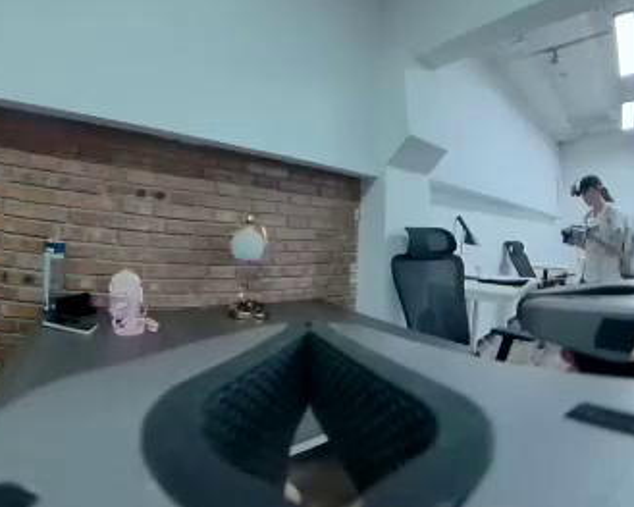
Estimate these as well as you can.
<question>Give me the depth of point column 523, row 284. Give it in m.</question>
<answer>Approximately 1.85 m</answer>
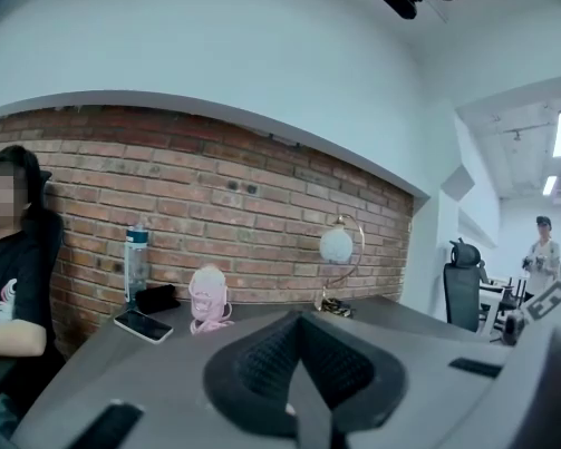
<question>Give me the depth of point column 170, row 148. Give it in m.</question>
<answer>Approximately 0.54 m</answer>
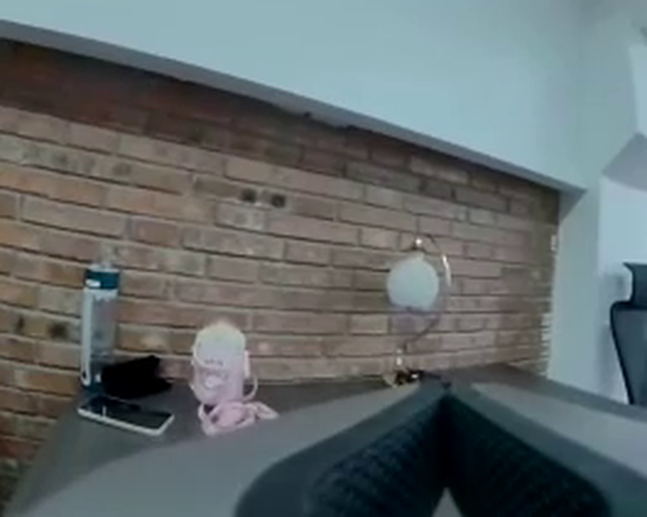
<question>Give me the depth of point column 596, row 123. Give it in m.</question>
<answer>Approximately 1.04 m</answer>
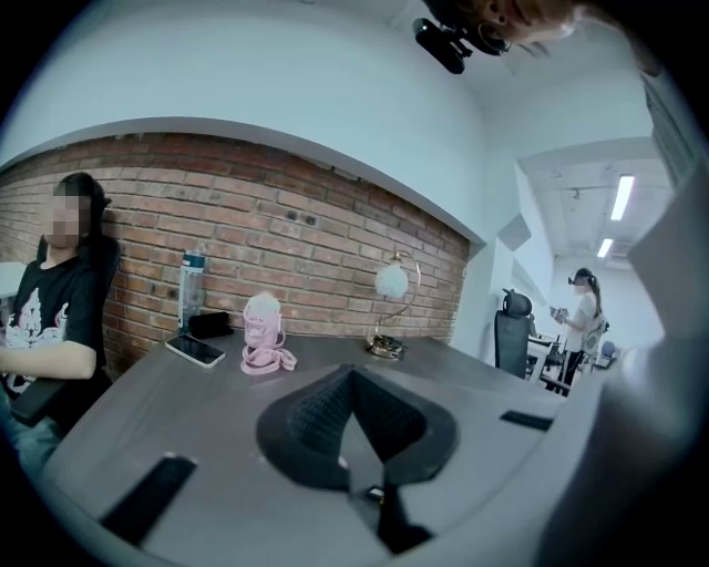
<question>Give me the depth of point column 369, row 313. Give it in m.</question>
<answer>Approximately 0.74 m</answer>
